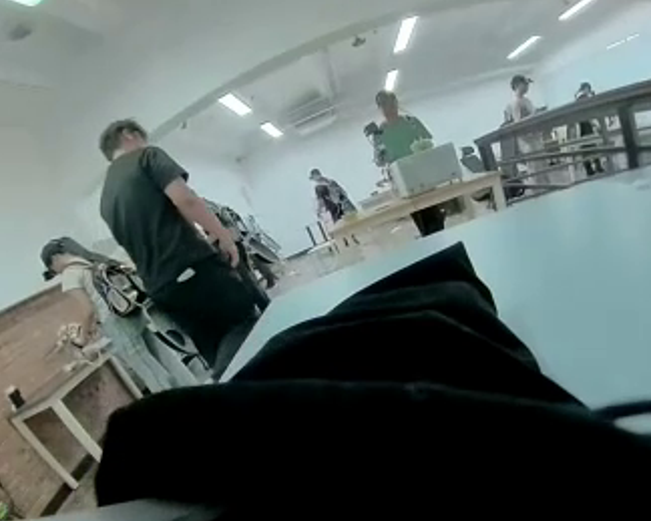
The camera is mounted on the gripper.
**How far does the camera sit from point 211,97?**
2411mm

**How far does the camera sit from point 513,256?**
374mm

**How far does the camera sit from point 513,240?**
435mm

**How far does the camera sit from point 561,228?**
403mm

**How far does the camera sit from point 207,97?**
2380mm

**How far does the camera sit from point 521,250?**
380mm

